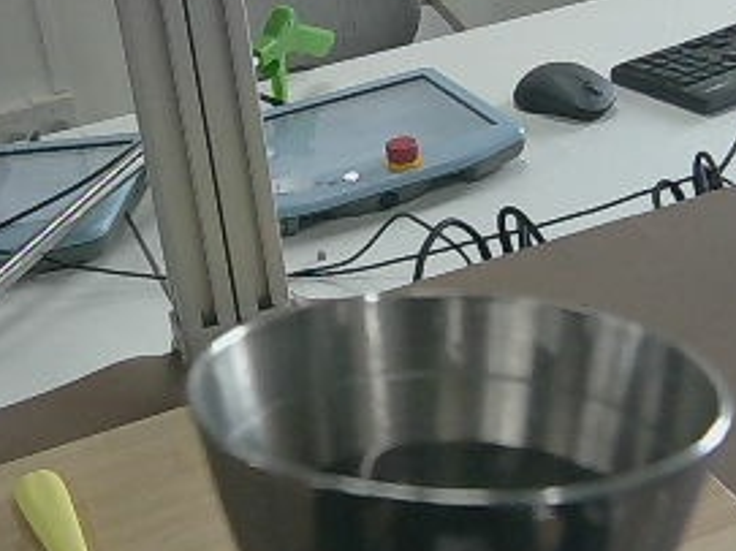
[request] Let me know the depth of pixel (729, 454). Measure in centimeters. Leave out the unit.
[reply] 59
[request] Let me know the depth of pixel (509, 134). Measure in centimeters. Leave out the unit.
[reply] 113
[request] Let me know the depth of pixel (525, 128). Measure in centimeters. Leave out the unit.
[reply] 121
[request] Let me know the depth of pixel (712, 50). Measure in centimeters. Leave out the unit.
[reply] 130
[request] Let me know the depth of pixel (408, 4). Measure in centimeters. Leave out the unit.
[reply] 227
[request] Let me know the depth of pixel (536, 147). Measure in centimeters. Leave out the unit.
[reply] 117
